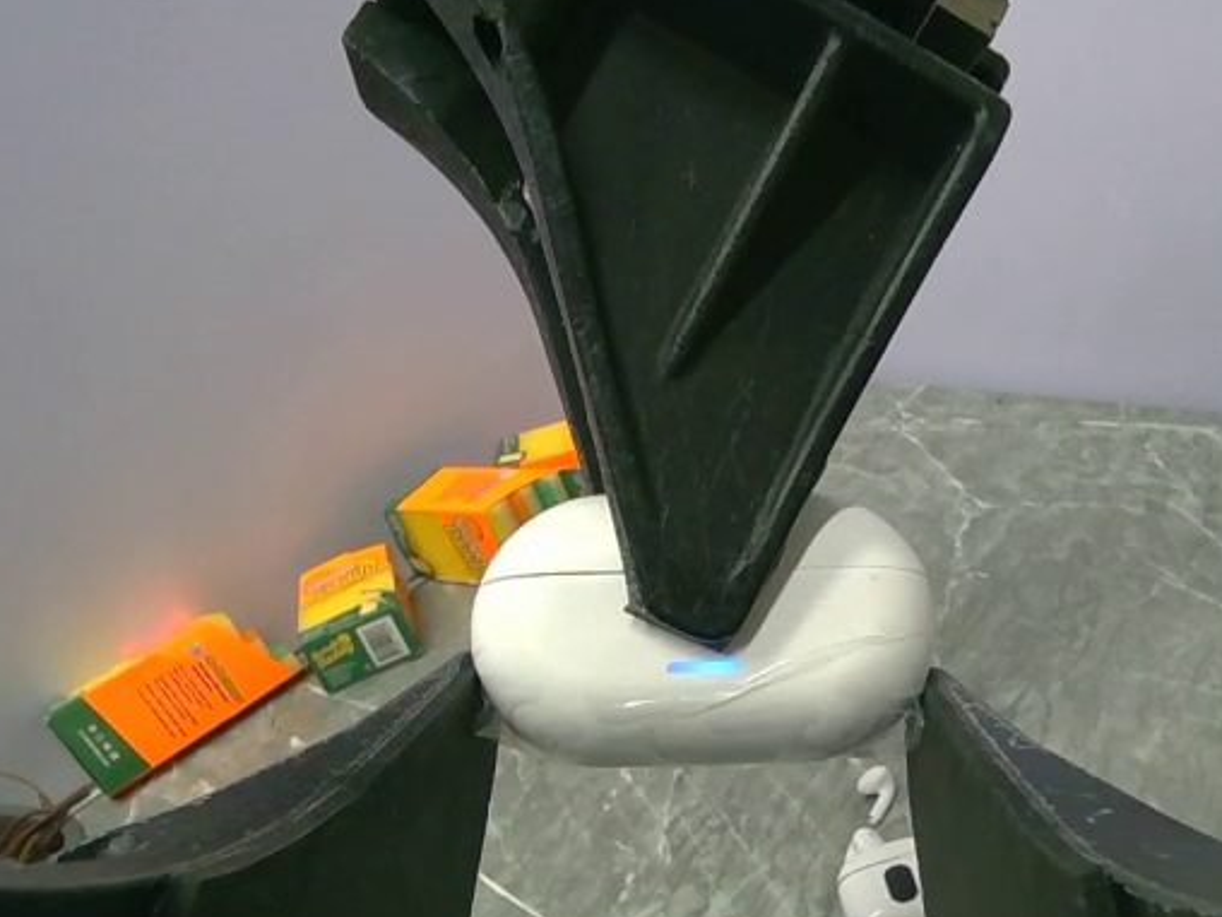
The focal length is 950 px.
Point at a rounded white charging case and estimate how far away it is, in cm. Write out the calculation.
Pixel: (597, 687)
Edge pixels: (472, 630), (932, 630)
Apparent size = 932 − 472 = 460 px
Physical size ≈ 6.5 cm
Distance from the camera = focal length × physical size ÷ apparent size = 950 × 6.5 ÷ 460 = 13.4 cm
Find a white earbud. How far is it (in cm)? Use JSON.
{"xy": [876, 783], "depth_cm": 47.6}
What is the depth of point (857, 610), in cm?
13.2
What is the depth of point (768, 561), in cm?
12.6
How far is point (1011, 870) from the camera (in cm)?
9.0
